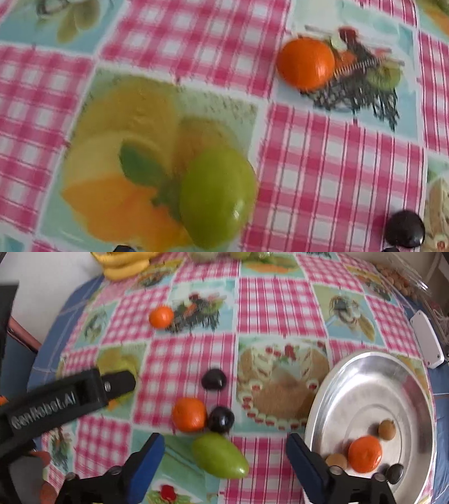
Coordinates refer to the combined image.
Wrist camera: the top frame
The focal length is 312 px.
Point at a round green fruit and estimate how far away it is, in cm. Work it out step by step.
Pixel: (218, 197)
Edges: (193, 157), (240, 232)
Apparent size = √((240 - 193)² + (232 - 157)²) = 89 px
Physical size ≈ 4.5 cm
Depth = focal length × physical size / apparent size = 312 × 4.5 / 89 = 15.8 cm
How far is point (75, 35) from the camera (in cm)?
18.9
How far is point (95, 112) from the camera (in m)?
0.178
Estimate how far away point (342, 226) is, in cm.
18.6
